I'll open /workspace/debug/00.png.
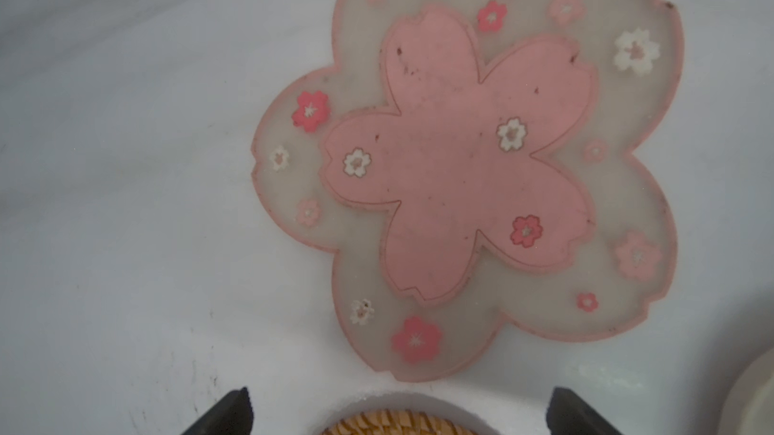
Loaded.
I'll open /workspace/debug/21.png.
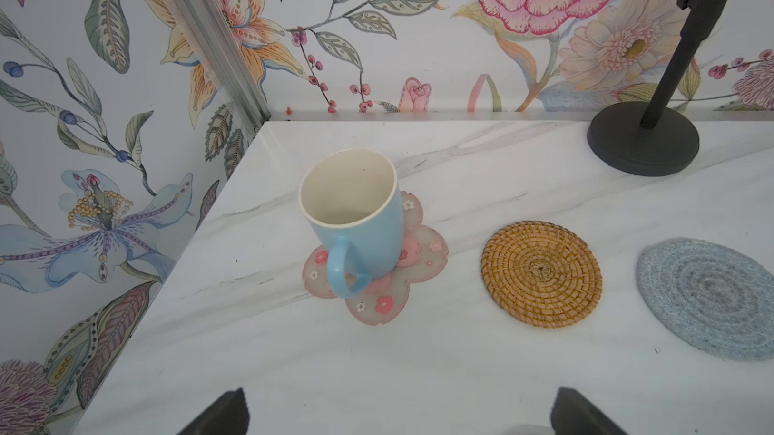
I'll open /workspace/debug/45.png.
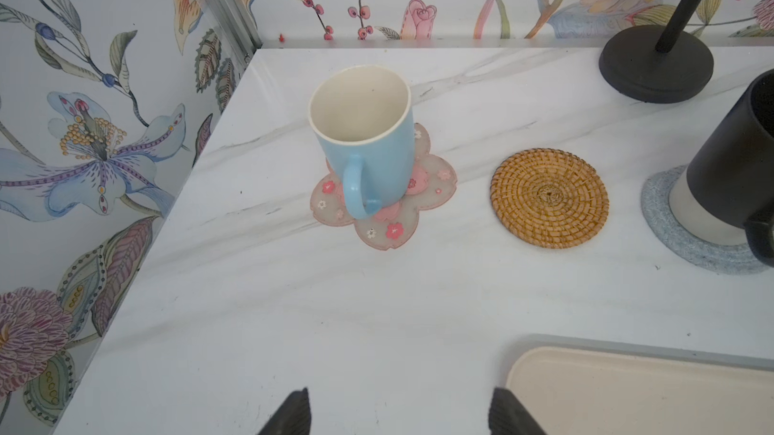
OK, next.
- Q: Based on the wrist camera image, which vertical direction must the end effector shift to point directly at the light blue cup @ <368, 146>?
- Up
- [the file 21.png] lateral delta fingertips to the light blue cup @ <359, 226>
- Left 0.028 m
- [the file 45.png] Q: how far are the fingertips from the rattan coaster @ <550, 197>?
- Approx. 0.272 m
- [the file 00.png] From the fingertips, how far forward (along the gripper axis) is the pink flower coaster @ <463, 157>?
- Approx. 0.054 m
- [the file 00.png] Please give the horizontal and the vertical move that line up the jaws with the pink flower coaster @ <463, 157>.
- Right 0.024 m / up 0.056 m
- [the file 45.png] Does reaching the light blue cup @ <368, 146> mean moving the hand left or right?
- Left
